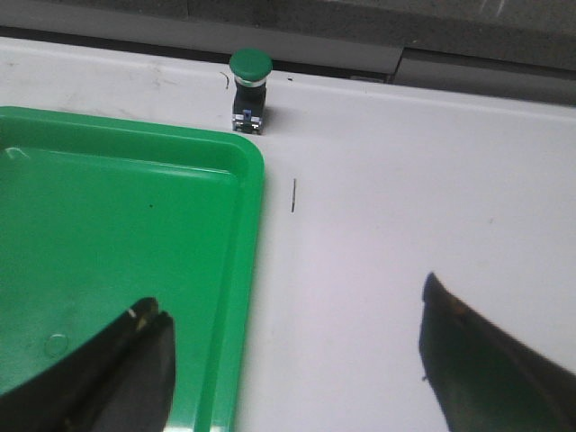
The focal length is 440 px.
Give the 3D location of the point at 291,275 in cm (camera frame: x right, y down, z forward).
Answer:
(0.5, 5.8, 36.4)

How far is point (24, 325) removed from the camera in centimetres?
32.1

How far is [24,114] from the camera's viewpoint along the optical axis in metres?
0.390

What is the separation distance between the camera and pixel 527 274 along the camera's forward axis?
1.274 ft

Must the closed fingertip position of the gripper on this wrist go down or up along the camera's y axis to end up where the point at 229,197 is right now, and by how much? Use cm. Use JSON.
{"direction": "up", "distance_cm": 3.9}

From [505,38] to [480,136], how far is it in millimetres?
98

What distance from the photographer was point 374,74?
51.2cm

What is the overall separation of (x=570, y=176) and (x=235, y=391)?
1.297 feet

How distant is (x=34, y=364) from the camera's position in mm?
308

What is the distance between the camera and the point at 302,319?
0.345 m

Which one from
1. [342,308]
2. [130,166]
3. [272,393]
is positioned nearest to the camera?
[272,393]

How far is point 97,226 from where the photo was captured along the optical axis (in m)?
0.370

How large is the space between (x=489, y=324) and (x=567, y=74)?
0.505 meters

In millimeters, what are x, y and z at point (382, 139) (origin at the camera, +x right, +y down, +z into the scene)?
(101, -69, 462)

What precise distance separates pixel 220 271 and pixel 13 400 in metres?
0.290

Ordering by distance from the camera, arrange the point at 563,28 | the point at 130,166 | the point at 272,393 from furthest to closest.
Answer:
1. the point at 563,28
2. the point at 130,166
3. the point at 272,393

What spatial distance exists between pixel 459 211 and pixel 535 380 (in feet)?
1.210

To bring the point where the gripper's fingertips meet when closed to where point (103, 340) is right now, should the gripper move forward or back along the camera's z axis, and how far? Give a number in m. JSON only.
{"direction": "back", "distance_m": 0.028}

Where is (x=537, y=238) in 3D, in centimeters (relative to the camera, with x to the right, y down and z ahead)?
(23.2, 3.1, 41.0)

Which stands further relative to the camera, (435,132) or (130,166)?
(435,132)

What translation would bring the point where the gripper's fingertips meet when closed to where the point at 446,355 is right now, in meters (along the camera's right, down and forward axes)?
(0.033, 0.001, -0.018)

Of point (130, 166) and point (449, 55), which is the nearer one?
point (130, 166)

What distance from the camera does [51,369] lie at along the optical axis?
8.0 centimetres

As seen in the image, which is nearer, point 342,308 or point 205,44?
point 342,308

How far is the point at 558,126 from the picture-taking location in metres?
0.500

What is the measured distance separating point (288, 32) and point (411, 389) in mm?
348

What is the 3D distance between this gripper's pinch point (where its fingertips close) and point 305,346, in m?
0.229
